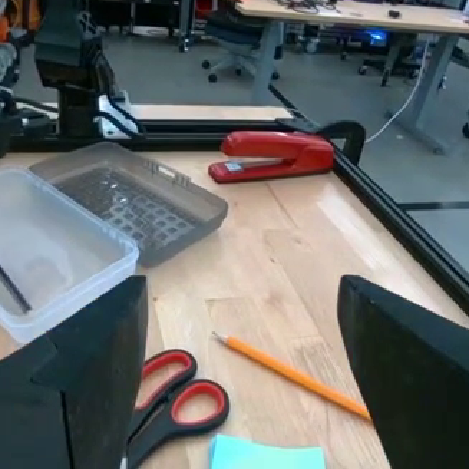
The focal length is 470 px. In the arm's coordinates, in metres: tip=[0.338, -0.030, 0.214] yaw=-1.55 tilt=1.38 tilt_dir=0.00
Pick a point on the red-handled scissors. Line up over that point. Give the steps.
Red-handled scissors: pixel (172, 398)
Where the gripper would land: below the image
Gap right in the image ≈ -0.009 m
Gap up in the image ≈ 0.130 m
Image right, in the arm's axes = (cos(yaw), sin(yaw)) = (cos(-1.55), sin(-1.55)) = (0.021, -1.000)
Image up, in the arm's axes = (-sin(yaw), cos(yaw)) = (1.000, 0.021)
Move = gap right × image right + gap up × image up = -0.009 × (0.021, -1.000) + 0.130 × (1.000, 0.021) = (0.130, 0.012) m
Target = tip + move = (0.338, -0.030) + (0.130, 0.012) = (0.468, -0.018) m
Distance to move = √(0.130² + 0.012²) = 0.131 m
Lined up before the move (within 0.02 m)? 0.131 ≥ 0.02, so no
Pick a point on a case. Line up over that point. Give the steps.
Case: pixel (23, 263)
Where the gripper would land: below the image
Gap right in the image ≈ -0.158 m
Gap up in the image ≈ 0.266 m
Image right, in the arm's axes = (cos(yaw), sin(yaw)) = (cos(-1.55), sin(-1.55)) = (0.021, -1.000)
Image up, in the arm's axes = (-sin(yaw), cos(yaw)) = (1.000, 0.021)
Move = gap right × image right + gap up × image up = -0.158 × (0.021, -1.000) + 0.266 × (1.000, 0.021) = (0.263, 0.164) m
Target = tip + move = (0.338, -0.030) + (0.263, 0.164) = (0.601, 0.134) m
Distance to move = √(0.263² + 0.164²) = 0.310 m
Lined up before the move (within 0.02 m)? 0.310 ≥ 0.02, so no
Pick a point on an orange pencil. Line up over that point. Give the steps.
Orange pencil: pixel (289, 375)
Where the gripper would land: below the image
Gap right in the image ≈ 0.081 m
Gap up in the image ≈ 0.160 m
Image right, in the arm's axes = (cos(yaw), sin(yaw)) = (cos(-1.55), sin(-1.55)) = (0.021, -1.000)
Image up, in the arm's axes = (-sin(yaw), cos(yaw)) = (1.000, 0.021)
Move = gap right × image right + gap up × image up = 0.081 × (0.021, -1.000) + 0.160 × (1.000, 0.021) = (0.162, -0.078) m
Target = tip + move = (0.338, -0.030) + (0.162, -0.078) = (0.500, -0.108) m
Distance to move = √(0.162² + (-0.078)²) = 0.180 m
Lined up before the move (within 0.02 m)? 0.180 ≥ 0.02, so no
